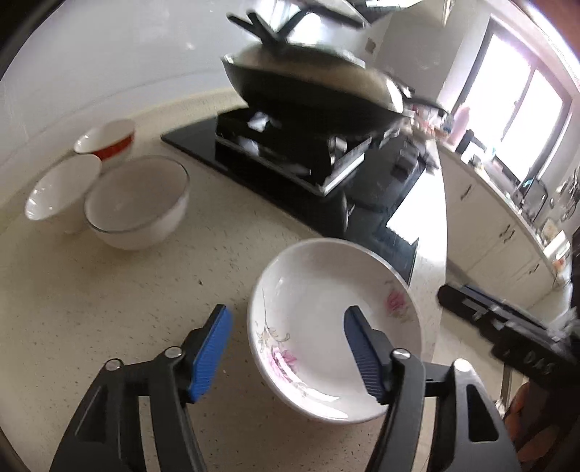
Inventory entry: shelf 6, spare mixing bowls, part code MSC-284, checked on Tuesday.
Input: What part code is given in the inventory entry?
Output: MSC-284
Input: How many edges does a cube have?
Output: 12 edges
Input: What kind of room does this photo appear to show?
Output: It appears to show a kitchen with a speckled countertop and a stove.
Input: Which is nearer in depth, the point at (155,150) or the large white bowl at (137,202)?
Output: the large white bowl at (137,202)
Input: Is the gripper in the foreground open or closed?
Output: The gripper is open, with its fingers spread apart.
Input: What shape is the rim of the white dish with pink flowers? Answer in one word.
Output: Round
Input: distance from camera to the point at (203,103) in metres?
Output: 0.408 m
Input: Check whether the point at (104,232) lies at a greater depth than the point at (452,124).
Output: no
